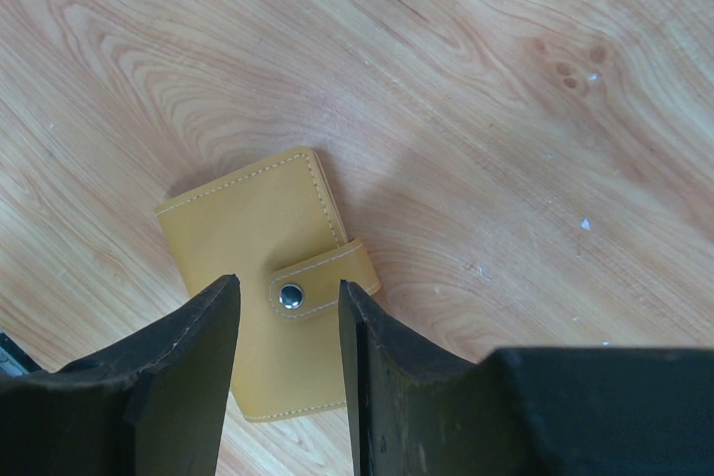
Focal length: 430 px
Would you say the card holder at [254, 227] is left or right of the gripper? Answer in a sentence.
For alignment with the card holder at [254, 227], the direction of travel is left.
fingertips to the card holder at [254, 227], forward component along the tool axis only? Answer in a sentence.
Along the tool axis, the card holder at [254, 227] sits beyond the tool tip by 2.9 centimetres.
